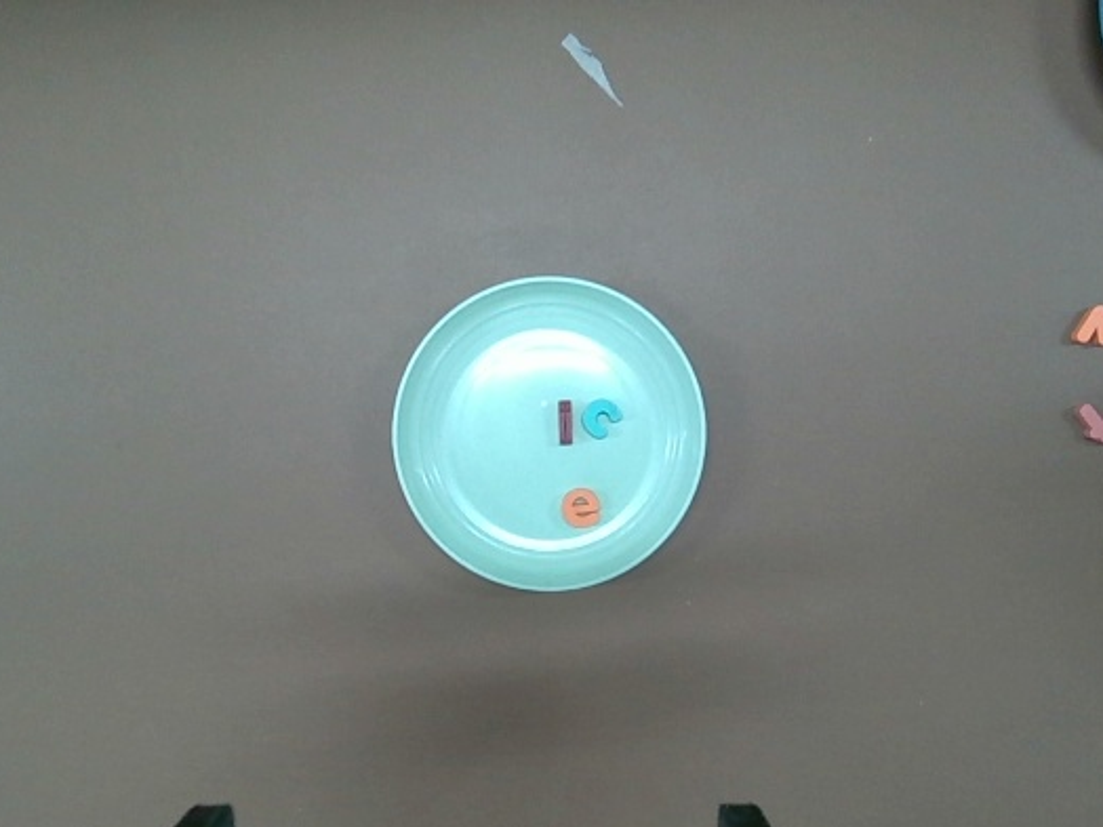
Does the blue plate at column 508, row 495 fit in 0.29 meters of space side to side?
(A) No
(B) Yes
(B)
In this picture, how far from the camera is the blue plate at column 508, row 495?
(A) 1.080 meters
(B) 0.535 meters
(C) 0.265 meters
(B)
